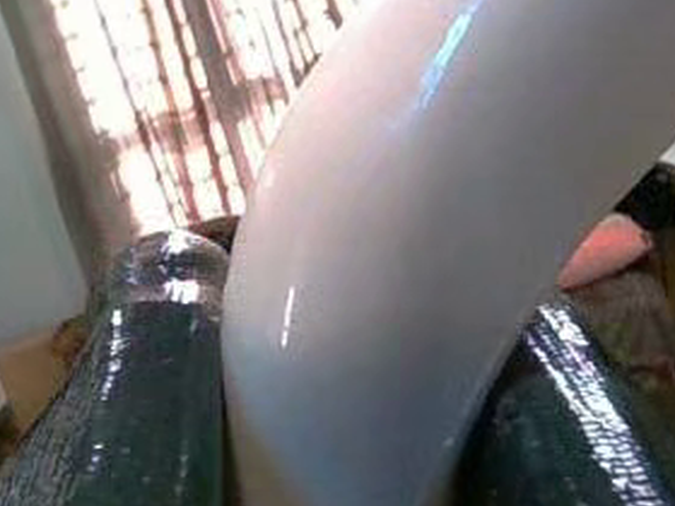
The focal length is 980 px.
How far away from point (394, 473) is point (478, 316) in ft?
0.041

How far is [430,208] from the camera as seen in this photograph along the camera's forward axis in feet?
0.211

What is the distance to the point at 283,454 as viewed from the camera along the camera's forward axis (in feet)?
0.226

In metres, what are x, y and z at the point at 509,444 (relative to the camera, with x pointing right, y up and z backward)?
(0.011, -0.013, -0.066)

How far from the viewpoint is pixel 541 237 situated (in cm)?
6.7

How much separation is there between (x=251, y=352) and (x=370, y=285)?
10mm

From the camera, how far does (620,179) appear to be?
7.2 centimetres

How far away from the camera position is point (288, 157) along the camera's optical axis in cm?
7.0

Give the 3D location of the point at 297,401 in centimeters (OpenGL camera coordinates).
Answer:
(-0.3, -1.0, -6.7)

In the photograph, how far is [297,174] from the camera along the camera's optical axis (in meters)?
0.068

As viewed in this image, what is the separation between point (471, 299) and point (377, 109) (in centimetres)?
1.4

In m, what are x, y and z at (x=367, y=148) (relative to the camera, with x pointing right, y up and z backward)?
(0.002, 0.007, -0.066)

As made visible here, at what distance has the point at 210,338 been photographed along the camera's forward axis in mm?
75

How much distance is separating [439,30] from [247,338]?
25 millimetres

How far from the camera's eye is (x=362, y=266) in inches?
2.56

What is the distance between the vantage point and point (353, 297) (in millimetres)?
65
